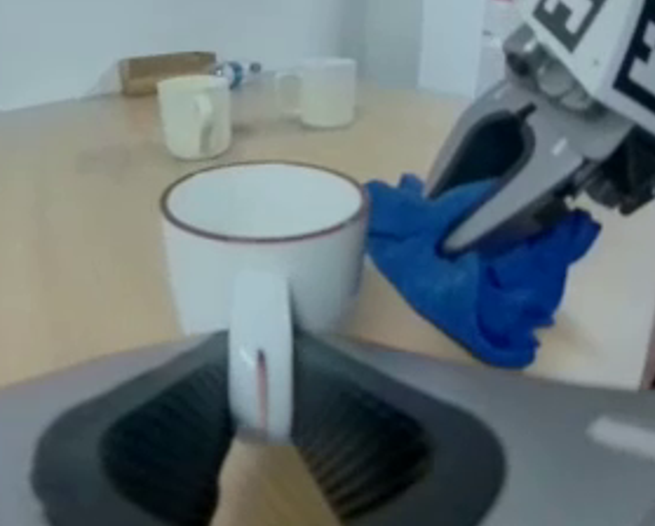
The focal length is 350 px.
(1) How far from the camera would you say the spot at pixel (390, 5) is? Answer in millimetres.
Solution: Close to 1018 mm.
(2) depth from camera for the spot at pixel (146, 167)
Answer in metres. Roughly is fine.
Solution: Somewhere near 0.36 m.
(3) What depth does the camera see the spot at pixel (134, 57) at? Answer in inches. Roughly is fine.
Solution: Roughly 26 in.
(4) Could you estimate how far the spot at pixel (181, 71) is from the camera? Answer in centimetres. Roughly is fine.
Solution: The depth is 69 cm.
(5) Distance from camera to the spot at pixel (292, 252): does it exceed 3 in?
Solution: Yes
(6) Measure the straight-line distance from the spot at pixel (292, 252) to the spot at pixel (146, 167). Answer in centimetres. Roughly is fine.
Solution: Around 33 cm.
